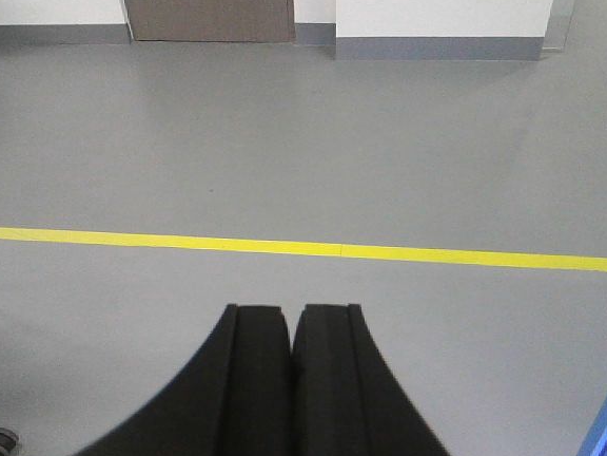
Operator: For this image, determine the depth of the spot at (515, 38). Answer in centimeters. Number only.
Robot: 241.1
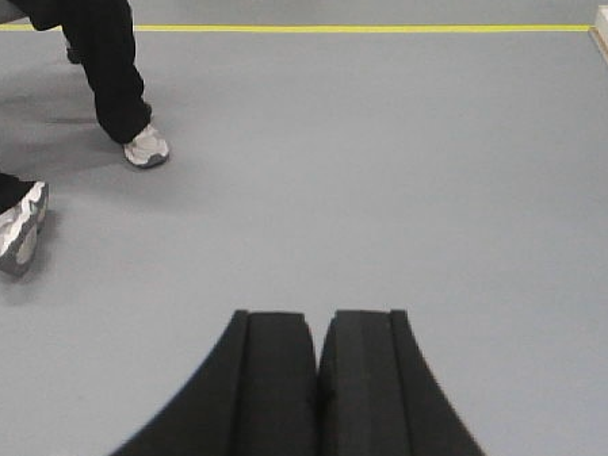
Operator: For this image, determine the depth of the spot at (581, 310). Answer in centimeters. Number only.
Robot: 126.0
